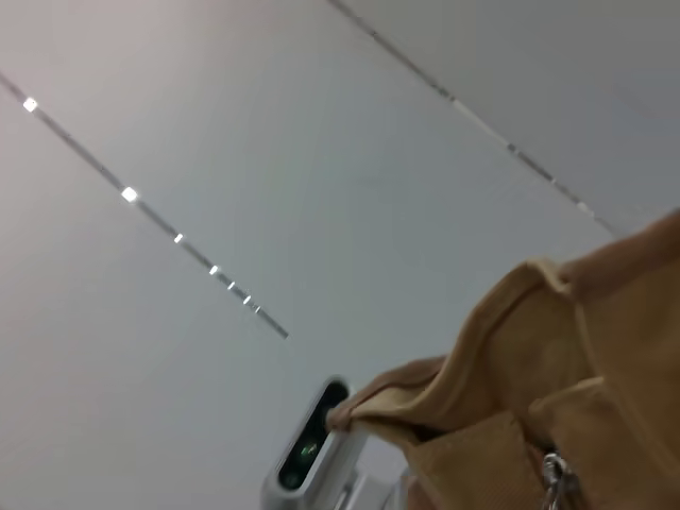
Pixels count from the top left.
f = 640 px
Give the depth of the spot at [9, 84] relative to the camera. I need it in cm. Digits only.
90.6
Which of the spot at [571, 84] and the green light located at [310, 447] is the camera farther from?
spot at [571, 84]
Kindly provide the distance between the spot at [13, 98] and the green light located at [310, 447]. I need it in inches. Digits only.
30.1
